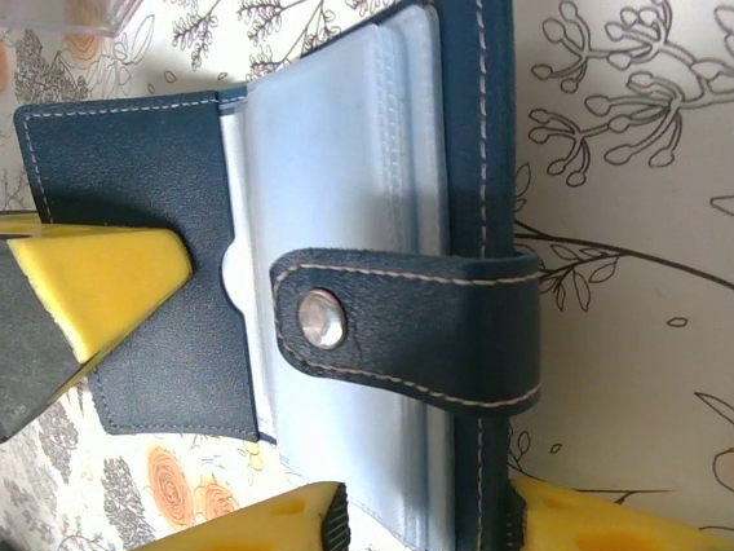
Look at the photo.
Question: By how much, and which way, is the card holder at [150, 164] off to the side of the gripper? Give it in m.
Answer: left: 0.08 meters

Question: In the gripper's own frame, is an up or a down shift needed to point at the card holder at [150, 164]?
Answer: up

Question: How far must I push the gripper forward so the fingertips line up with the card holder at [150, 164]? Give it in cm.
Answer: 8 centimeters

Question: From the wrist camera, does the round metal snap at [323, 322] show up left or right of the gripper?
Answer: left

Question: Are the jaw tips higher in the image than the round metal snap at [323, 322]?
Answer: no

